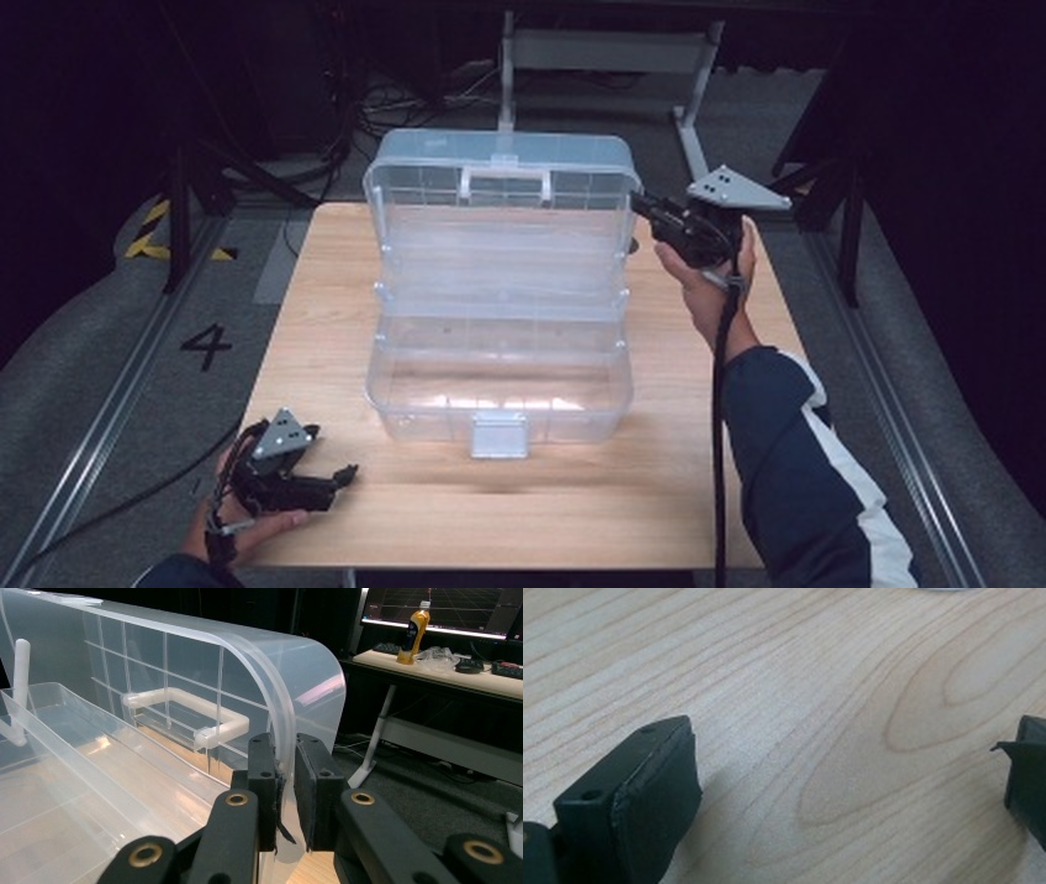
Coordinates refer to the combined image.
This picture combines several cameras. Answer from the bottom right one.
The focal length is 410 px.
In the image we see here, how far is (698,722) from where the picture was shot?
11.5 centimetres

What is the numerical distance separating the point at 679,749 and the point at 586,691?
5.7cm

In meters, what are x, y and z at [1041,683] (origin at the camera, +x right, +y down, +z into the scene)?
(0.074, -0.015, 0.112)

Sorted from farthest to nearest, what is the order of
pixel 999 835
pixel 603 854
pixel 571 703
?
pixel 571 703, pixel 999 835, pixel 603 854

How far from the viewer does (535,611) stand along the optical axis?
0.452ft

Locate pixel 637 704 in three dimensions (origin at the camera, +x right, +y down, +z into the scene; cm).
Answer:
(-4.1, -0.9, 11.9)

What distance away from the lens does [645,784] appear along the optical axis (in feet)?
0.226

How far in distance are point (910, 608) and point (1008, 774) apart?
62 mm

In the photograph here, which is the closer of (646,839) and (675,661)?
(646,839)

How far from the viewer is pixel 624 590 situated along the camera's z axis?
0.456 feet

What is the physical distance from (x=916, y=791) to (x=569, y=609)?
4.69 inches

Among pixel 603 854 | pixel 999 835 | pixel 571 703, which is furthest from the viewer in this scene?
pixel 571 703

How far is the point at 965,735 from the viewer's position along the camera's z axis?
107 mm

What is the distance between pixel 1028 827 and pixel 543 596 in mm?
158

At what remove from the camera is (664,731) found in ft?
0.272

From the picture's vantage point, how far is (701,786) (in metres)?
0.107

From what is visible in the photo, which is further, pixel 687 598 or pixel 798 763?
pixel 687 598

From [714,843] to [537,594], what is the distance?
0.103 meters

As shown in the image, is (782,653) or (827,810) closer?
(827,810)

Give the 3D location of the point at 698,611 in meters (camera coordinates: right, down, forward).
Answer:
(-0.026, -0.039, 0.133)

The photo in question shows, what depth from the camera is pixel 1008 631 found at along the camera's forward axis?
121 millimetres

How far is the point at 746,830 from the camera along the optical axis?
101 millimetres

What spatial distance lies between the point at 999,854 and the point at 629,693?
107 millimetres
